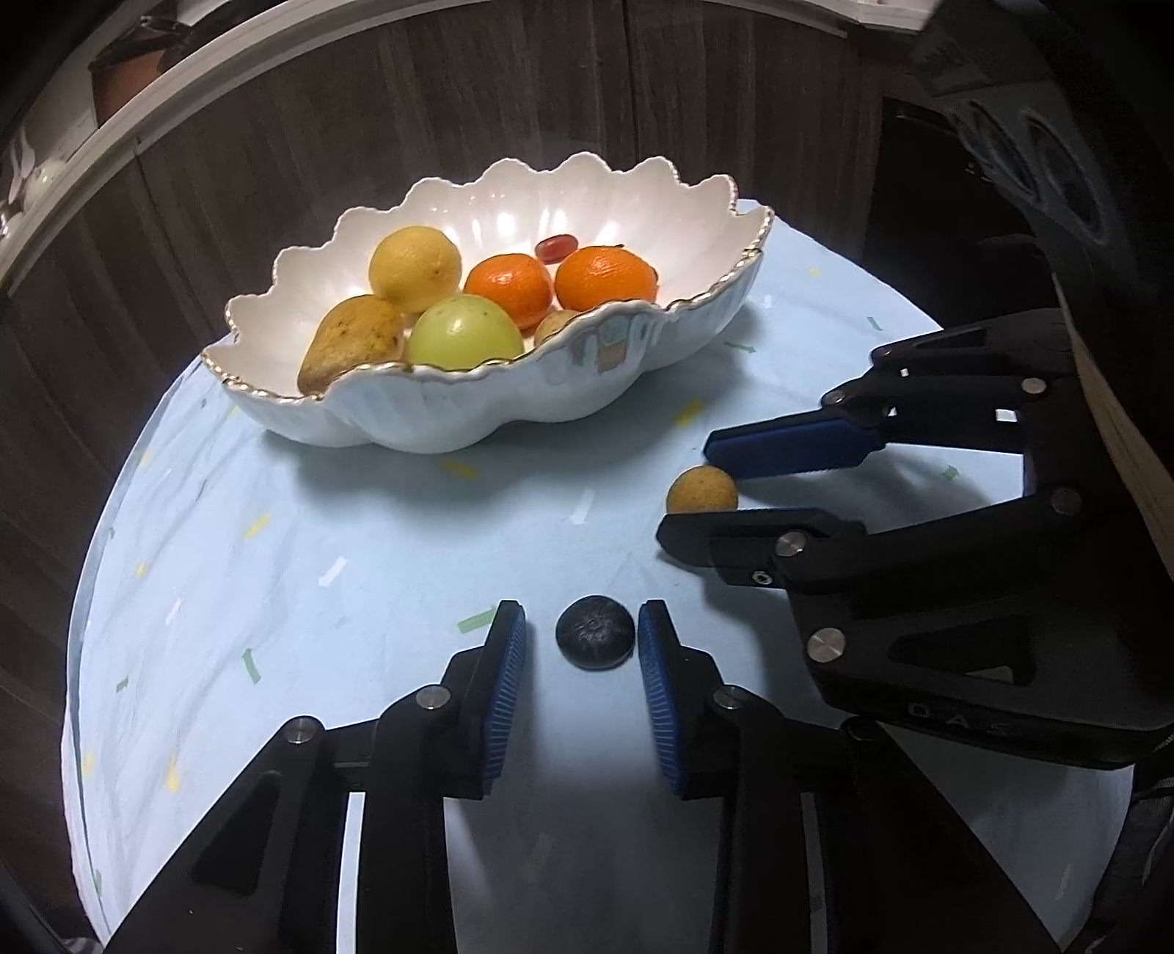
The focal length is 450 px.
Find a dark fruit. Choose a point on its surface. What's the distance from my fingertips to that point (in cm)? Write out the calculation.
Where the fingertips would meet: pixel (580, 616), depth: about 13.1 cm
Dark fruit: pixel (593, 632), depth: about 11.5 cm
Ahead = object depth - fingertip depth = 11.5 - 13.1 = -1.6 cm
Right of the fingertips: about 0.4 cm
Down from the fingertips: about 0.0 cm
Straight-line distance = sqrt(ahead^2 + right^2 + down^2) = sqrt((-1.6)^2 + 0.4^2 + 0.0^2) = 1.6 cm
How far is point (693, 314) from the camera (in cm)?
12.9
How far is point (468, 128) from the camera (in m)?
0.358
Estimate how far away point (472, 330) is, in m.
0.156
